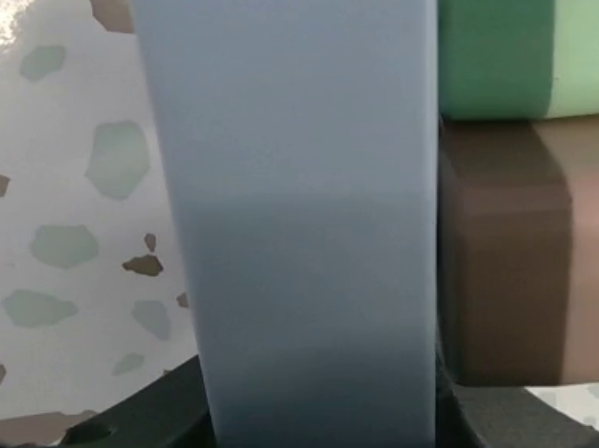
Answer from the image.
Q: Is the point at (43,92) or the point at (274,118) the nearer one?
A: point at (274,118)
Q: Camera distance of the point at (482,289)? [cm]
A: 7.4
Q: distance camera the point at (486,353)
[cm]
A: 7.8
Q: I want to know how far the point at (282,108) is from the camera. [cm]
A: 6.1
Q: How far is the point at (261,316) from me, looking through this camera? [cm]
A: 7.2
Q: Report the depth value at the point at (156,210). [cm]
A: 17.7
